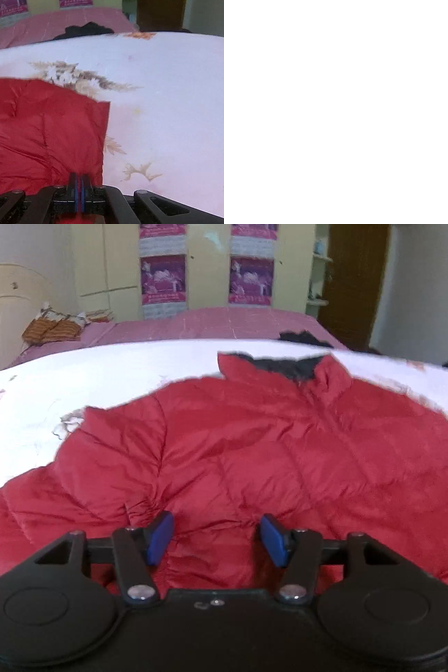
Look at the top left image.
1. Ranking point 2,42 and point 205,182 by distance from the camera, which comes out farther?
point 2,42
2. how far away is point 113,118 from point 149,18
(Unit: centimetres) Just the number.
278.8
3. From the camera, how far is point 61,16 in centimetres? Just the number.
142.1
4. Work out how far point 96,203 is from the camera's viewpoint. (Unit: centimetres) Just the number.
8.7
